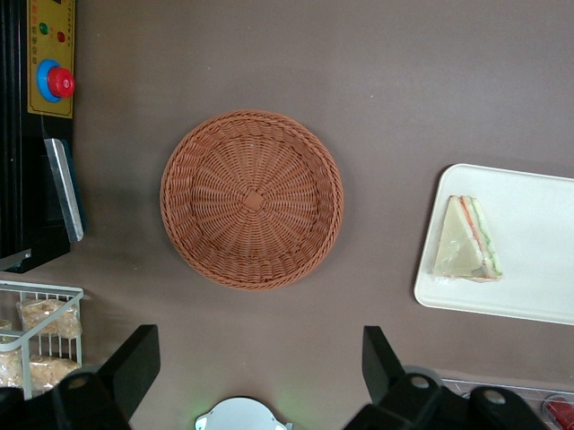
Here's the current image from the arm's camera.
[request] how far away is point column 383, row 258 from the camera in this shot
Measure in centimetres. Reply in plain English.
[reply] Approximately 63.2 cm.
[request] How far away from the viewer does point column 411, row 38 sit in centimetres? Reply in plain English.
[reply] Somewhere near 54.3 cm.
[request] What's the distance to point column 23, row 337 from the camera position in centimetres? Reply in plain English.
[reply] I'd estimate 51.4 cm.
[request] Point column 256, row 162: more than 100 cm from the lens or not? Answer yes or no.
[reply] No.
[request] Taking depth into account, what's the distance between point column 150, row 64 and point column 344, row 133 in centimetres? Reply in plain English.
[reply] Approximately 33.7 cm.
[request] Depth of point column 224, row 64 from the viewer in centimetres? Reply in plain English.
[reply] It's roughly 55.9 cm from the lens.
